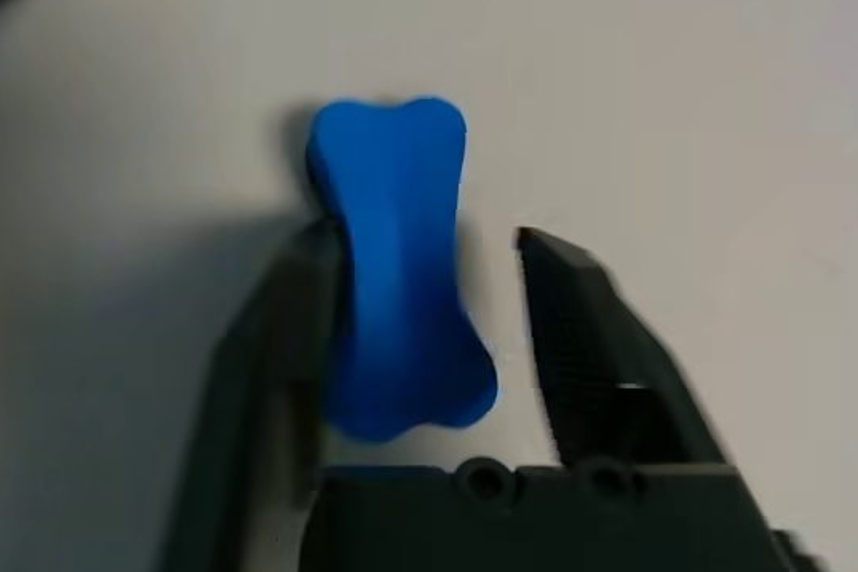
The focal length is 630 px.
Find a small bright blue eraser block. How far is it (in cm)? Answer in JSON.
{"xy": [411, 361], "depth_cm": 11.2}
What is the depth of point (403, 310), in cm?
11.2
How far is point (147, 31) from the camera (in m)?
0.134
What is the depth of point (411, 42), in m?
0.142
